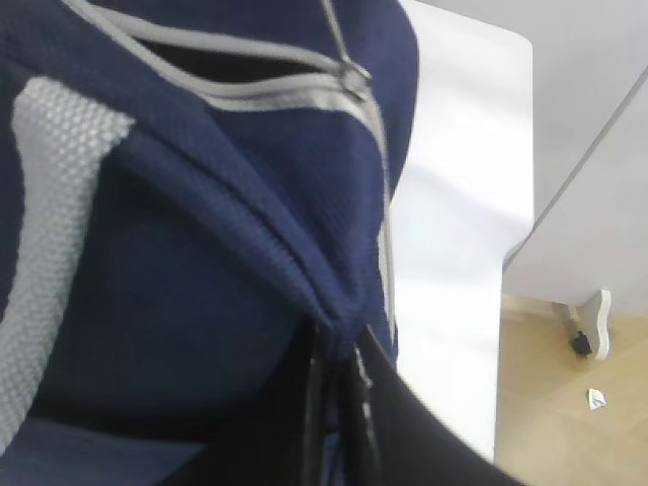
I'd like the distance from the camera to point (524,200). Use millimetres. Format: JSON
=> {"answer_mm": 431}
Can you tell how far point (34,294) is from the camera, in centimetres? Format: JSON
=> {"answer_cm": 11.0}
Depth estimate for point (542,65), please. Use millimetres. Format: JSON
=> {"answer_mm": 801}
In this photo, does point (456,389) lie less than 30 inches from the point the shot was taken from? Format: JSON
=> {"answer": true}
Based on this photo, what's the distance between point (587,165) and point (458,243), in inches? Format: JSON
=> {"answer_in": 27.6}
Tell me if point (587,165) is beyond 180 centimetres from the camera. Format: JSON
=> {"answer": false}
